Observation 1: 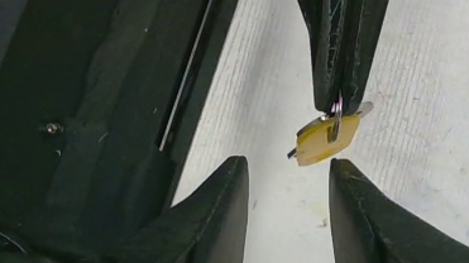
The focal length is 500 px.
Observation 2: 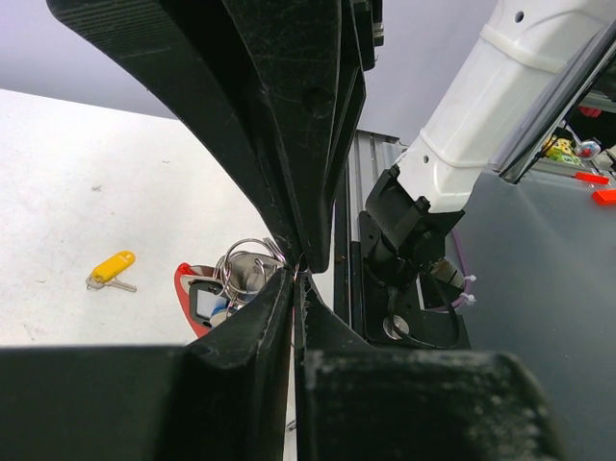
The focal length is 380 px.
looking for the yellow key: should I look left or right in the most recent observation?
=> left
